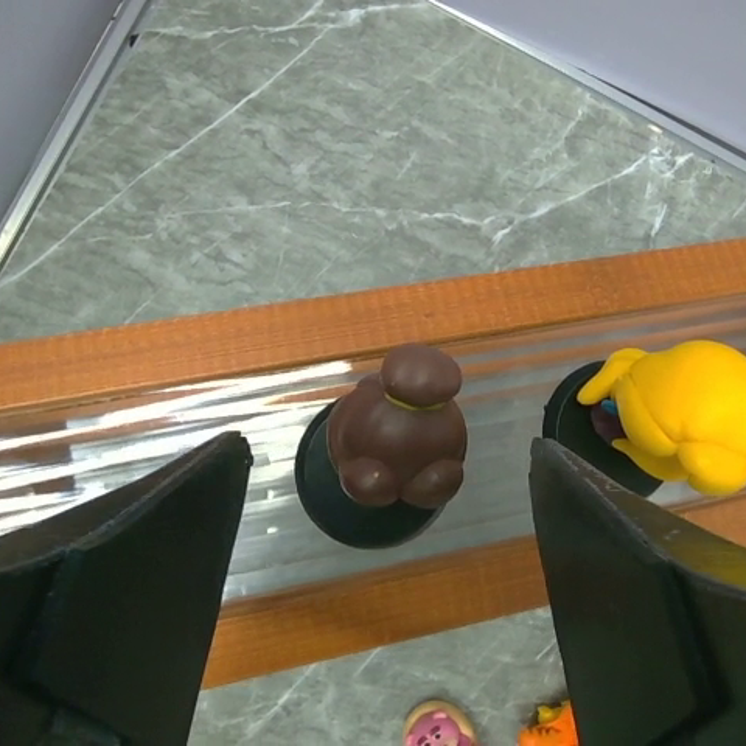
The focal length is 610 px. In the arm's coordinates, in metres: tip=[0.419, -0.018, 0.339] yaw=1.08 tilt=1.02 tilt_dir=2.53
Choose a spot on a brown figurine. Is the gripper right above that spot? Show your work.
Brown figurine: pixel (395, 428)
Going straight down, the gripper lands at: (388, 449)
Offset right in the picture ≈ -0.002 m
Offset up in the picture ≈ 0.004 m
Picture right, in the arm's axes = (cos(yaw), sin(yaw)) = (cos(1.08), sin(1.08)) = (0.471, 0.882)
Picture up, in the arm's axes = (-sin(yaw), cos(yaw)) = (-0.882, 0.471)
Move = offset right * picture right + offset up * picture up = -0.002 * (0.471, 0.882) + 0.004 * (-0.882, 0.471) = (-0.004, 0.000) m
Goal = tip + move = (0.419, -0.018) + (-0.004, 0.000) = (0.415, -0.018) m
Length of the move = sqrt((-0.004)^2 + 0.000^2) = 0.004 m
Lined up (within 0.02 m)? 0.004 < 0.02, so yes
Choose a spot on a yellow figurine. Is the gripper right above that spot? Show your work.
Yellow figurine: pixel (697, 404)
Going straight down, the gripper lands at: (388, 449)
Offset right in the picture ≈ 0.068 m
Offset up in the picture ≈ 0.011 m
Picture right, in the arm's axes = (cos(yaw), sin(yaw)) = (cos(1.08), sin(1.08)) = (0.471, 0.882)
Picture up, in the arm's axes = (-sin(yaw), cos(yaw)) = (-0.882, 0.471)
Move = offset right * picture right + offset up * picture up = 0.068 * (0.471, 0.882) + 0.011 * (-0.882, 0.471) = (0.022, 0.065) m
Goal = tip + move = (0.419, -0.018) + (0.022, 0.065) = (0.441, 0.047) m
Length of the move = sqrt(0.022^2 + 0.065^2) = 0.069 m
Lined up (within 0.02 m)? 0.069 >= 0.02, so no
